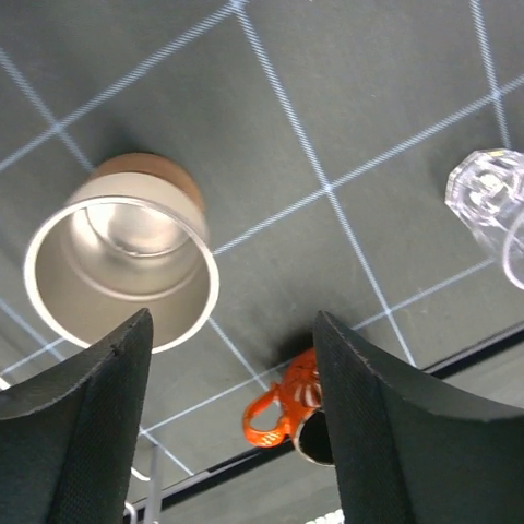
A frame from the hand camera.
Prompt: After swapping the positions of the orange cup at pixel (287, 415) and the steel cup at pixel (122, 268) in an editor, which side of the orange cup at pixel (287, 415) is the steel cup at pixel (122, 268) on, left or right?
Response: right

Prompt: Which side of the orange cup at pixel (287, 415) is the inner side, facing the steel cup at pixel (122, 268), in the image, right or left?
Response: left

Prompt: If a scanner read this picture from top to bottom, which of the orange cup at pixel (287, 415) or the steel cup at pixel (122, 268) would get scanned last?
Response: the orange cup

